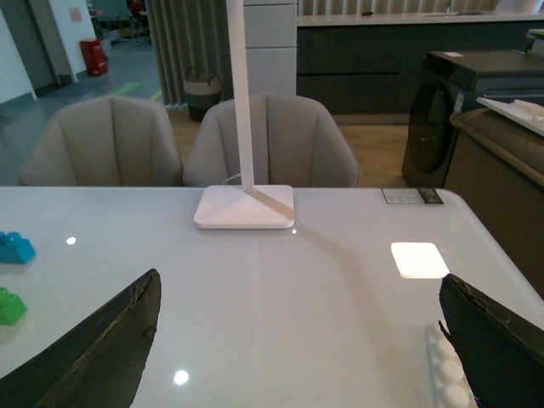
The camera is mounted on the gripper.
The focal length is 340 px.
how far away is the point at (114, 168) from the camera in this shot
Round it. Maybe 107 cm.
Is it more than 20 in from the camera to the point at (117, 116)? Yep.
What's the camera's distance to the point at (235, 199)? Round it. About 81 cm from the camera.
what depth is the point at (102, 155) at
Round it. Roughly 105 cm.
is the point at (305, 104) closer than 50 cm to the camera Nope.
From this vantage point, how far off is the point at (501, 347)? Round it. Somewhere near 8 cm.
